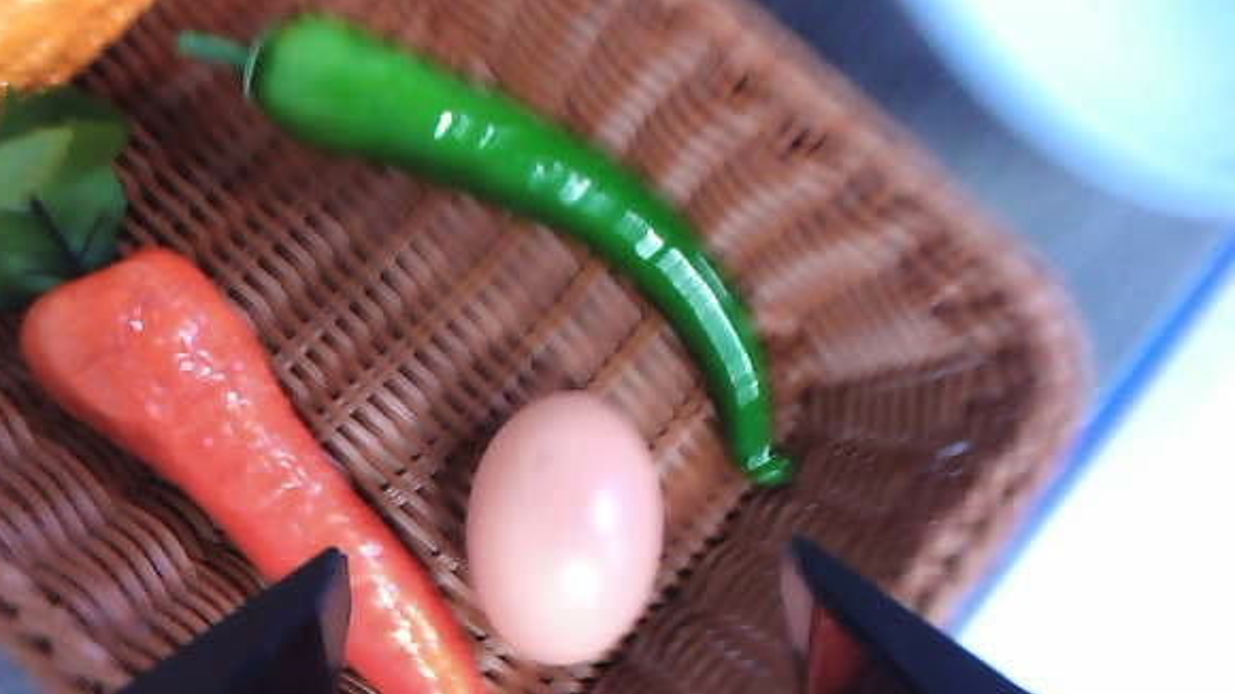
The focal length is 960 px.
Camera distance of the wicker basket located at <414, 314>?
Approximately 253 millimetres
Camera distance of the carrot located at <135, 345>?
Approximately 207 millimetres
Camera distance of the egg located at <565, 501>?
Approximately 211 millimetres
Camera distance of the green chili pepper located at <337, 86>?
Approximately 223 millimetres
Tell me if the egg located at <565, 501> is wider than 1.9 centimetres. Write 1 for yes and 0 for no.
1
